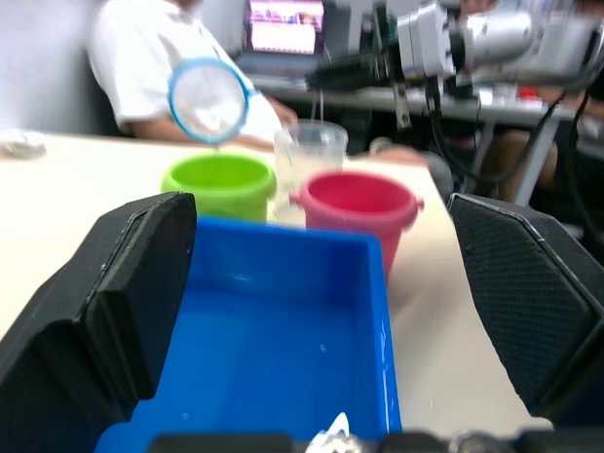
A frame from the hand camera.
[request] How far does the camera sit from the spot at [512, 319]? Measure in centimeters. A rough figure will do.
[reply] I'd say 7 centimeters.
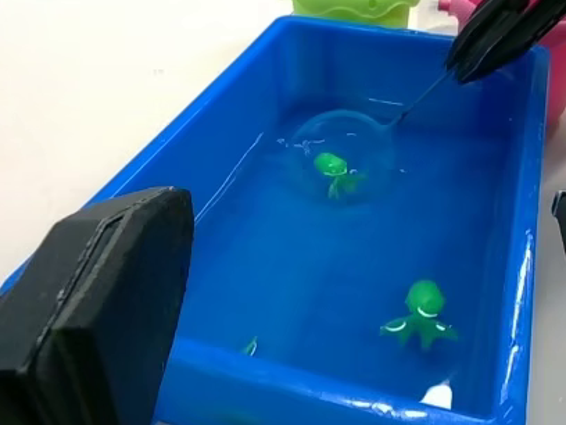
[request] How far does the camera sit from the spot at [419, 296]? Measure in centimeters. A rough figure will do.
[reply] I'd say 25 centimeters.
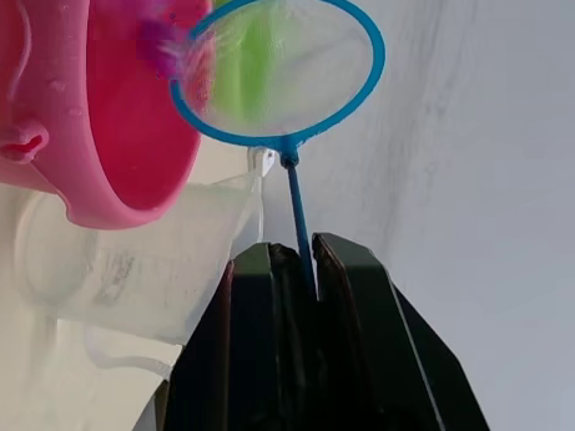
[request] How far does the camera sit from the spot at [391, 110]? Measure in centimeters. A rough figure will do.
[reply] I'd say 72 centimeters.
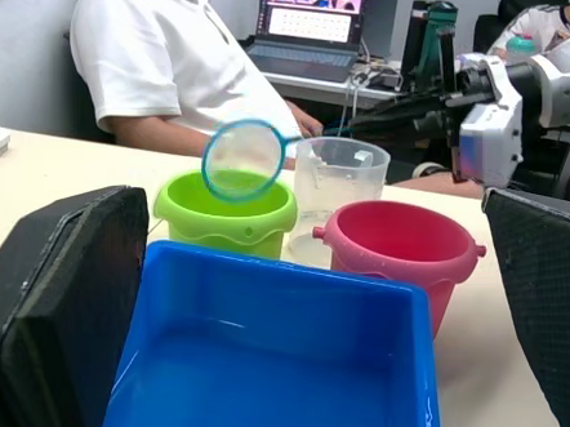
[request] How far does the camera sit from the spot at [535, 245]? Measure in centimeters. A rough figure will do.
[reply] I'd say 8 centimeters.
